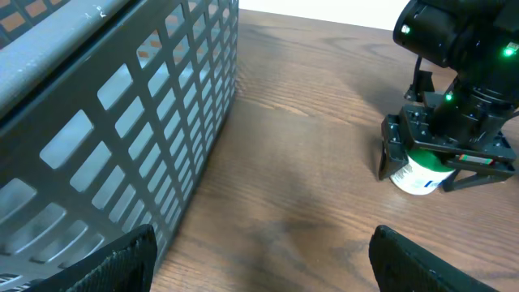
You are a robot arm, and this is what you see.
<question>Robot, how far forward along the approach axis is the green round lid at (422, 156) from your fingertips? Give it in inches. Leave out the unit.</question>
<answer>8</answer>
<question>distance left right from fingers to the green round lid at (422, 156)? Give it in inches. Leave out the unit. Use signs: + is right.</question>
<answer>7</answer>
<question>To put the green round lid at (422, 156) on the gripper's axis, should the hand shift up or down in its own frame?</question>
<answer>down</answer>
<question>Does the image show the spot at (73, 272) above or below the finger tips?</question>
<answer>below</answer>
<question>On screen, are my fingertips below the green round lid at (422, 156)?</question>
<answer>yes</answer>
